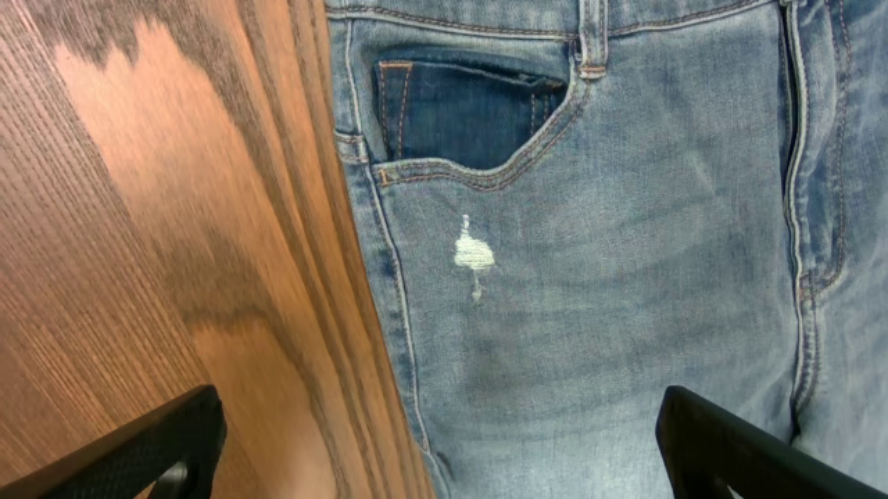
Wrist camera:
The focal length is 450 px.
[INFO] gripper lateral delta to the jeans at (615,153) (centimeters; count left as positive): -8.1
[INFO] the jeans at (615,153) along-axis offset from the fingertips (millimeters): 142
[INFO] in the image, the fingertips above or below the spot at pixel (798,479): above
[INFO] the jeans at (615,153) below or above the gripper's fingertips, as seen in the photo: above
